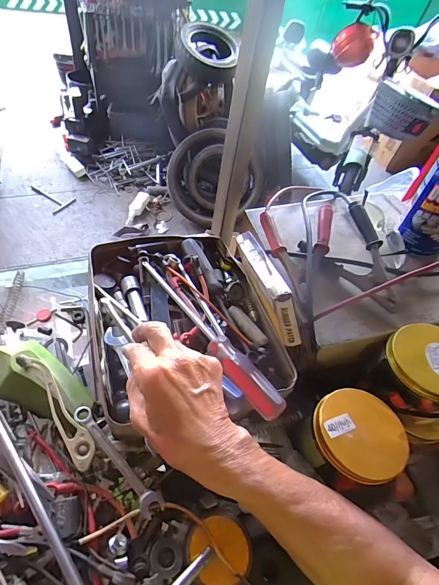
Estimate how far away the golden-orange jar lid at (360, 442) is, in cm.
32.6
